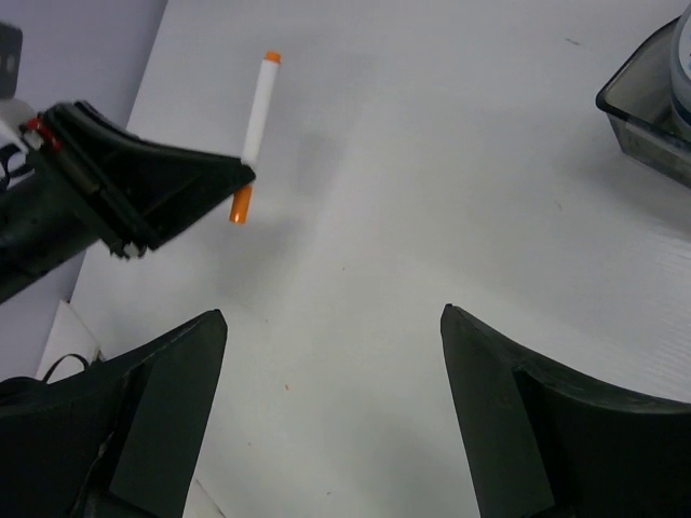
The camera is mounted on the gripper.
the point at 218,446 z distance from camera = 41.1 cm
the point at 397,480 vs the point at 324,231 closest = the point at 397,480
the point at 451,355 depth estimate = 13.6 cm
